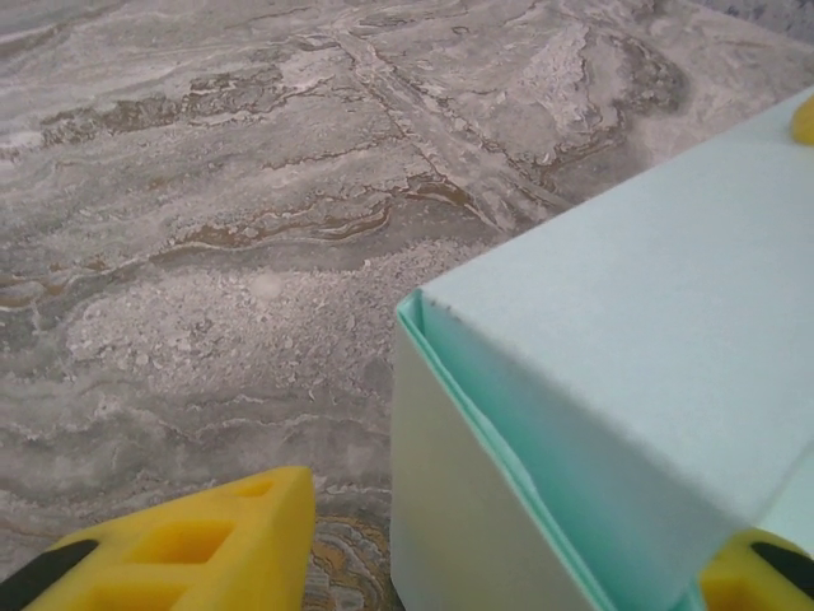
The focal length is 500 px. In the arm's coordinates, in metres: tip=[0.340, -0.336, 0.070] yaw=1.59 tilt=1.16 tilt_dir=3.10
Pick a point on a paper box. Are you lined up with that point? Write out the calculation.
Paper box: at (603, 404)
Going straight down, the gripper lands at: (420, 494)
Gap right in the image ≈ 0.009 m
Gap up in the image ≈ -0.012 m, ignoring height (the point only appears above the landing spot because of the viewpoint)
Image right, in the arm's axes = (cos(yaw), sin(yaw)) = (cos(1.59), sin(1.59)) = (-0.019, 1.000)
Image up, in the arm's axes = (-sin(yaw), cos(yaw)) = (-1.000, -0.019)
Move = gap right × image right + gap up × image up = 0.009 × (-0.019, 1.000) + (-0.012) × (-1.000, -0.019) = (0.012, 0.009) m
Goal = tip + move = (0.340, -0.336) + (0.012, 0.009) = (0.352, -0.327) m
Distance to move = √(0.012² + 0.009²) = 0.015 m
Lined up (within 0.02 m)? 0.015 < 0.02, so yes
